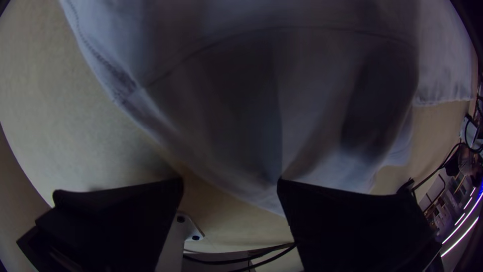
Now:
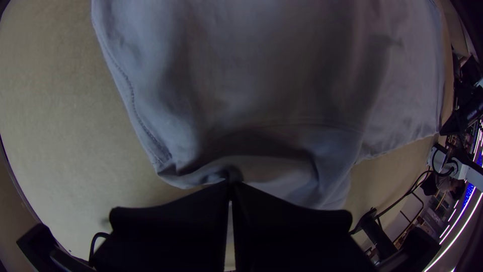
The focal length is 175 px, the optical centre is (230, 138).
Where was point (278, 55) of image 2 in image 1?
out of view
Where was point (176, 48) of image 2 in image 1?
out of view
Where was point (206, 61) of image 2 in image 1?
out of view
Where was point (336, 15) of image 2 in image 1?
out of view
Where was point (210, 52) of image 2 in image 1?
out of view
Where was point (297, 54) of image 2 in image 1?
out of view
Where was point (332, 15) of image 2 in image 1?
out of view
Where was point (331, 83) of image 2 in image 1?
out of view
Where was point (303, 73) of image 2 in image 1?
out of view
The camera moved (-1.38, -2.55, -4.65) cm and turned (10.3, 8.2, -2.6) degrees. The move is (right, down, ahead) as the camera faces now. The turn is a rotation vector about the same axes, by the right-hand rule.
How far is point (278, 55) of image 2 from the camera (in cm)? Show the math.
Same point in image 1: out of view, so can't triangulate
Depth ~ 9.9 cm
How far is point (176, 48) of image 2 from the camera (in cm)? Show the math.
Same point in image 1: out of view, so can't triangulate
Depth ~ 8.6 cm
